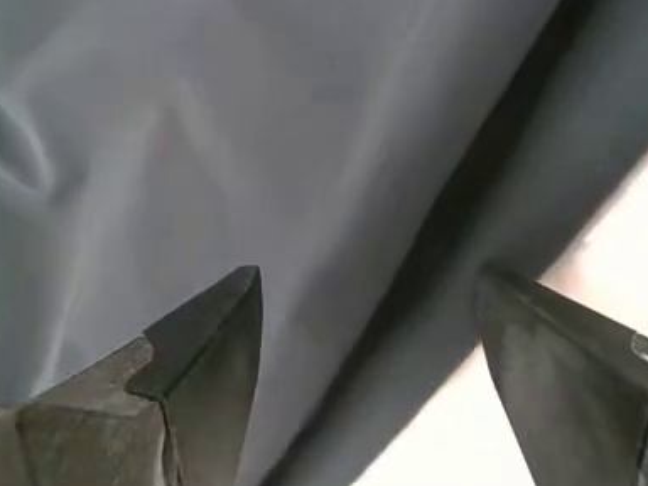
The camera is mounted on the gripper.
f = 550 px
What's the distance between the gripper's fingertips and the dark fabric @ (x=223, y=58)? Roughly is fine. 3 in.
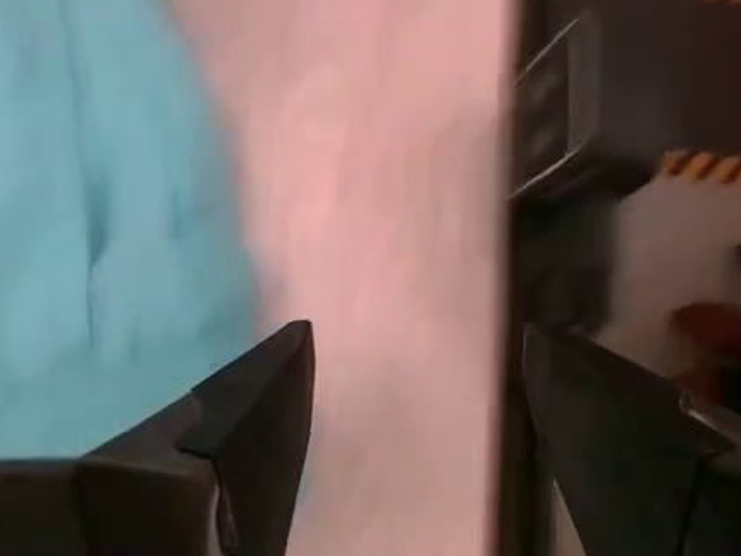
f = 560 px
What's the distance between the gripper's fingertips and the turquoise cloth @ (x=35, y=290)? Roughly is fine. 5 in.
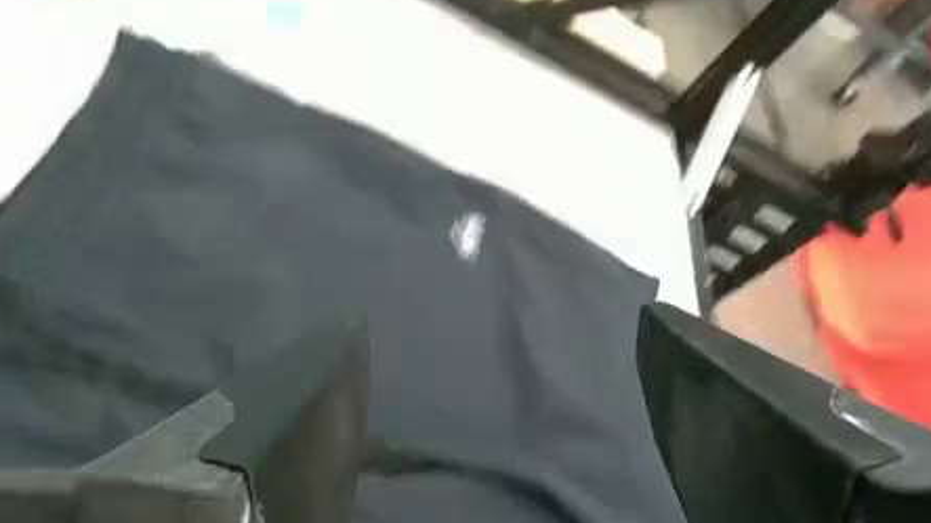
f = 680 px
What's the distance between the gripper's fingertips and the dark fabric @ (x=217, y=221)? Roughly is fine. 13 in.
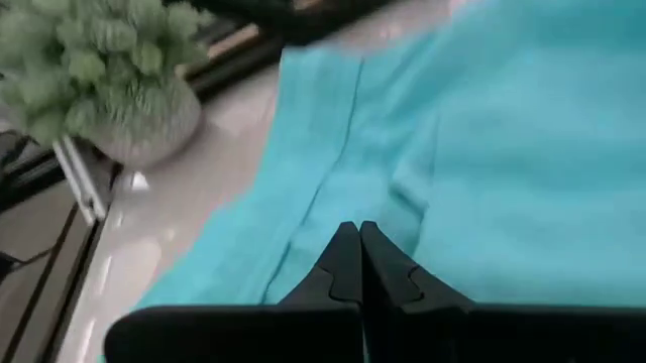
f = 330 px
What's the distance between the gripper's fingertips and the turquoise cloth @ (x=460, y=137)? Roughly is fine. 4 in.
